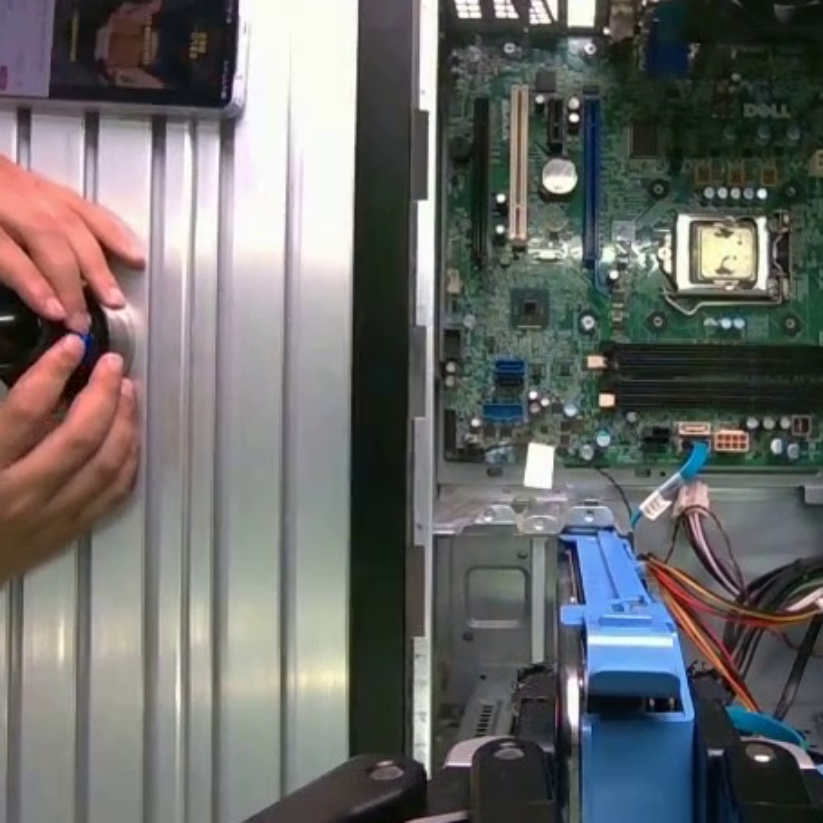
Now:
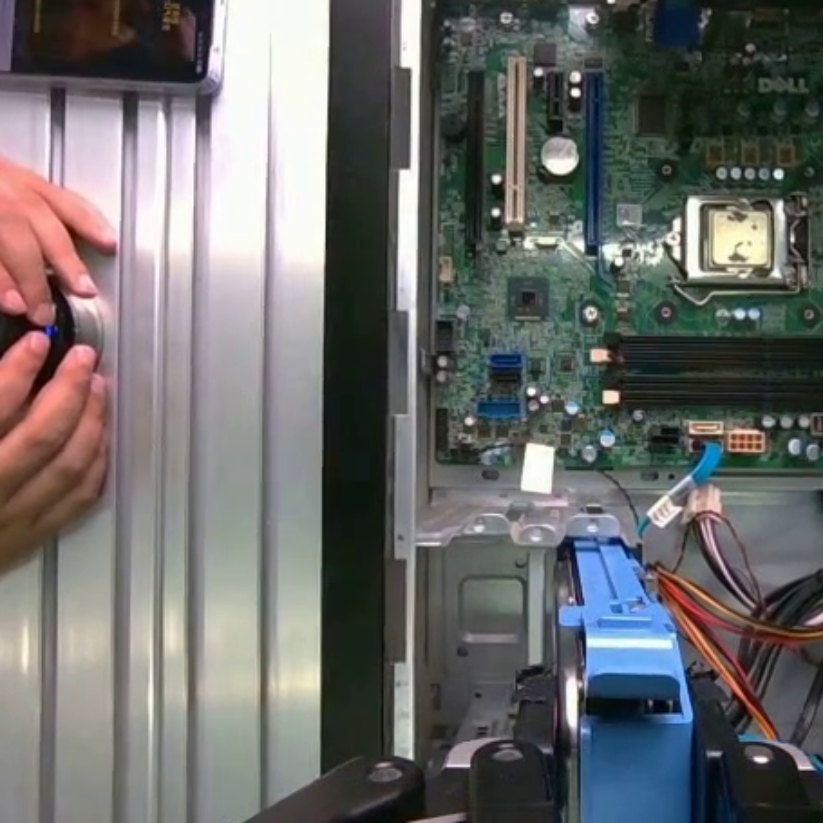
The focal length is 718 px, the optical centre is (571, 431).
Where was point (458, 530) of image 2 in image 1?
[469, 520]
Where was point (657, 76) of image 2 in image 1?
[650, 102]
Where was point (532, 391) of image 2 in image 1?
[534, 394]
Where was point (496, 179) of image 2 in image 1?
[500, 198]
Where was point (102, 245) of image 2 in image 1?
[130, 259]
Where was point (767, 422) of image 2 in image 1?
[751, 423]
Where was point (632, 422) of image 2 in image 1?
[626, 423]
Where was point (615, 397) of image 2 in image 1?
[611, 400]
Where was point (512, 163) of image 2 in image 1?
[515, 183]
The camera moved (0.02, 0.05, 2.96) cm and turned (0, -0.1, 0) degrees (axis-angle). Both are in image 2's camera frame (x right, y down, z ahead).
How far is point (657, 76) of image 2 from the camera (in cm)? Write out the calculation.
In image 1: (650, 102)
Lens distortion: small
Without the rotation = (650, 102) rotated by (0, 0.1, 0) degrees = (651, 102)
Shift in y = 102 - 76 = 26 px
Pixels from centre = 102 - 431 = -329 px
Depth = (focal length · move down - pixels from centre · move ahead) / shift = (718 · 0.05 - (-329) · 2.96) / 26 = (35.9 - (-973.84)) / 26 = 1009.74 / 26 = 38.8 cm
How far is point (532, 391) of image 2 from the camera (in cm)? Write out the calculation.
In image 1: (534, 394)
Lens distortion: small
Without the rotation = (534, 394) rotated by (0, 0.1, 0) degrees = (535, 394)
Shift in x = 535 - 532 = 3 px, too small to triangulate
Estimated depth ≈ 36.8 cm
